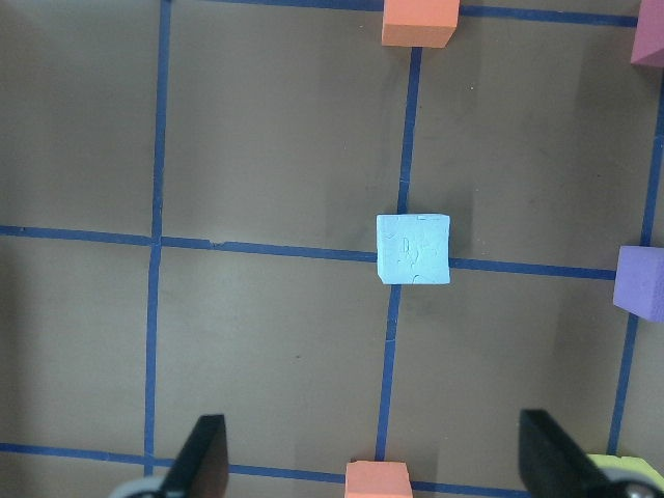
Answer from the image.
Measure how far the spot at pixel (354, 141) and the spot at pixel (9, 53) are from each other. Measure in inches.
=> In the real scene, the spot at pixel (354, 141) and the spot at pixel (9, 53) are separated by 13.8 inches, point to point.
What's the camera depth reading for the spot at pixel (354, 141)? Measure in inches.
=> Seen from the camera, the spot at pixel (354, 141) lies at a depth of 18.4 inches.
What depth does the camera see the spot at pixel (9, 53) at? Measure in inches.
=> The distance between the camera and the spot at pixel (9, 53) comes out to 18.5 inches.
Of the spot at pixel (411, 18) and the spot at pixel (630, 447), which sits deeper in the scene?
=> Of the spot at pixel (411, 18) and the spot at pixel (630, 447), the more remote from the camera is the spot at pixel (630, 447).
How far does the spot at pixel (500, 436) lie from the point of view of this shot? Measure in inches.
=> The z-distance from the camera to the spot at pixel (500, 436) is 19.6 inches.
